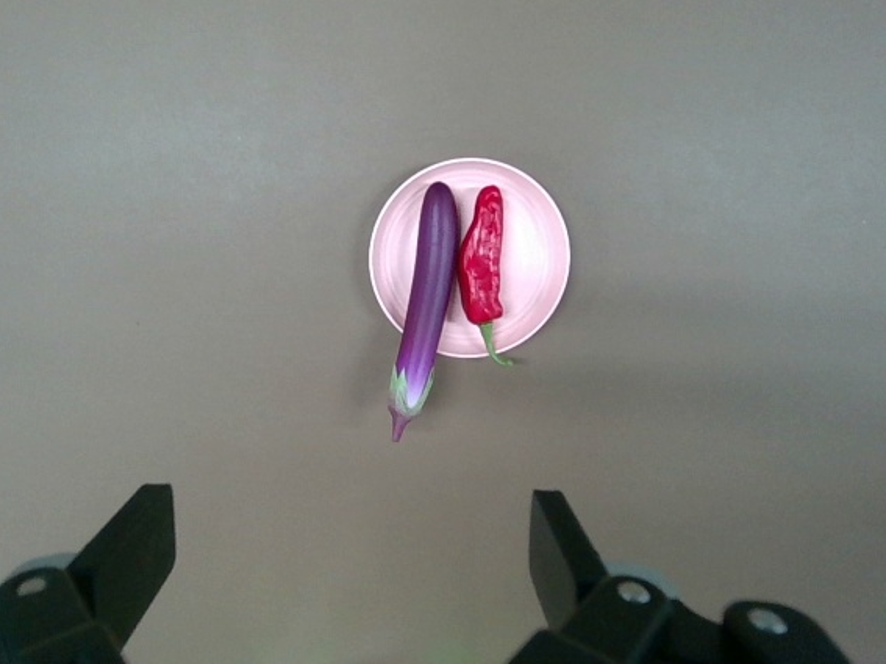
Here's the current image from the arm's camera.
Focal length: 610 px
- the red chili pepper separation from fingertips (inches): 17.2
